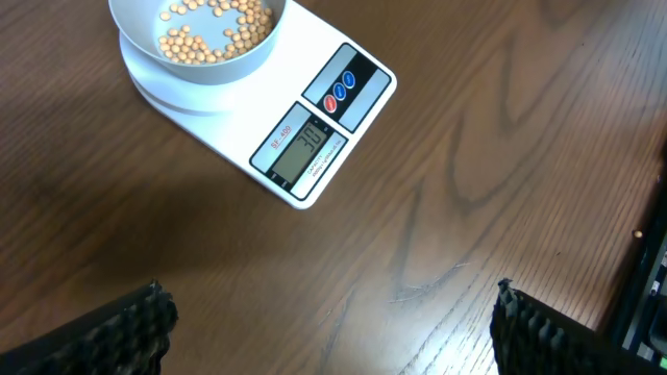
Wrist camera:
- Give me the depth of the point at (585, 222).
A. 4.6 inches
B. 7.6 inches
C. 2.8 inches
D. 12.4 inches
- D. 12.4 inches
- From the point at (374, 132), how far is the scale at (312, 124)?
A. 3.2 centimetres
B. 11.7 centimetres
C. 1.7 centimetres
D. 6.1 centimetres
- D. 6.1 centimetres
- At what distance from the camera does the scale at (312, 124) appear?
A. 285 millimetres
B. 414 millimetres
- A. 285 millimetres
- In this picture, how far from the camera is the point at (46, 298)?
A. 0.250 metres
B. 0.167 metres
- A. 0.250 metres
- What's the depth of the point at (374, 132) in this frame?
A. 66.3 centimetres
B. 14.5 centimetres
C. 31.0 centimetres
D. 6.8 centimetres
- C. 31.0 centimetres
